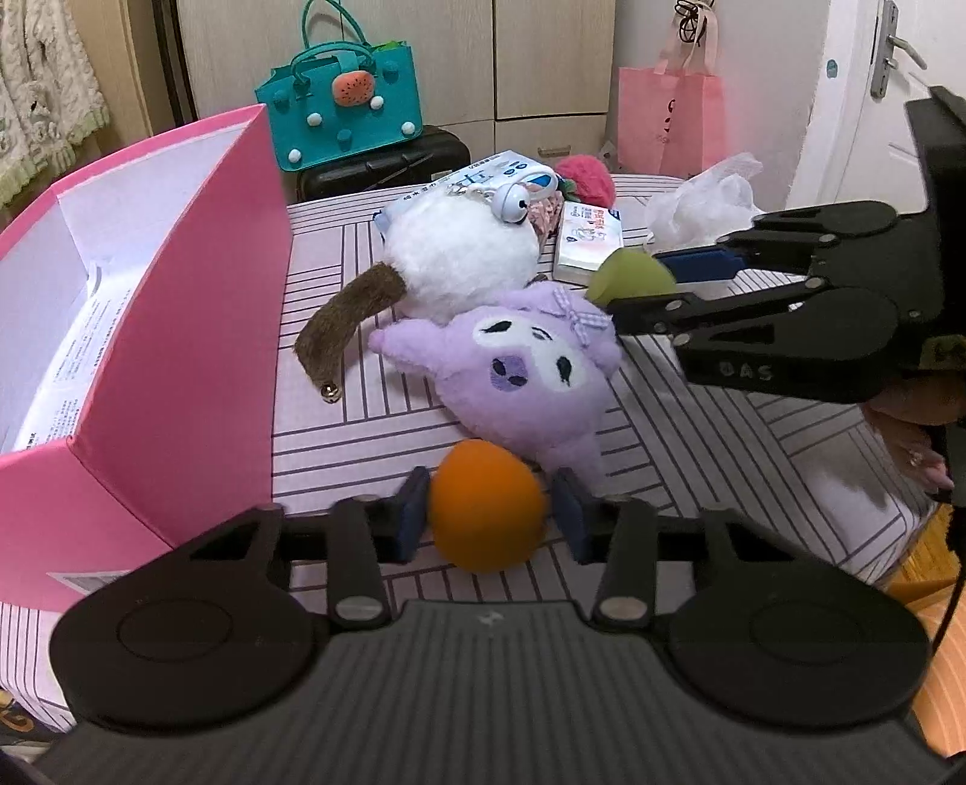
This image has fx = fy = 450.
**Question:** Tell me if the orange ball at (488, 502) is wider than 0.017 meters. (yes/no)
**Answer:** Yes

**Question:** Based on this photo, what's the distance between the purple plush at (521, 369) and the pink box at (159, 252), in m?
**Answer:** 0.132 meters

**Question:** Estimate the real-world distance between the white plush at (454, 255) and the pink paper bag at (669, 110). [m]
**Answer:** 0.864 meters

